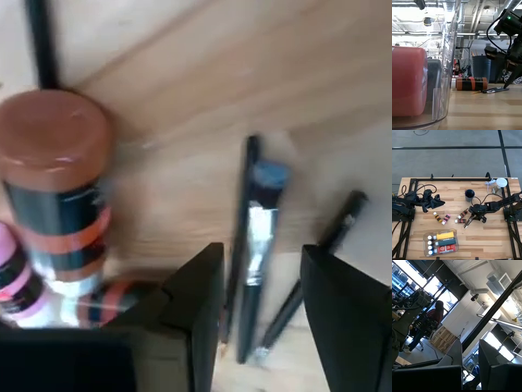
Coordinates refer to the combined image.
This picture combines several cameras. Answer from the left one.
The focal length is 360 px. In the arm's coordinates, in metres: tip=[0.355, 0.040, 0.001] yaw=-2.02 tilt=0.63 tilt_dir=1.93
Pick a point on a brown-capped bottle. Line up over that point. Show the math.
Brown-capped bottle: pixel (53, 185)
Spot straight below the gripper: (273, 240)
Offset right in the picture ≈ -0.058 m
Offset up in the picture ≈ 0.022 m
Picture right, in the arm's axes = (cos(yaw), sin(yaw)) = (cos(-2.02), sin(-2.02)) = (-0.434, -0.901)
Picture up, in the arm's axes = (-sin(yaw), cos(yaw)) = (0.901, -0.434)
Move = offset right × picture right + offset up × picture up = -0.058 × (-0.434, -0.901) + 0.022 × (0.901, -0.434) = (0.045, 0.043) m
Goal = tip + move = (0.355, 0.040) + (0.045, 0.043) = (0.400, 0.083) m
Distance to move = √(0.045² + 0.043²) = 0.062 m
Lined up before moving (within 0.02 m)? 0.062 ≥ 0.02, so no
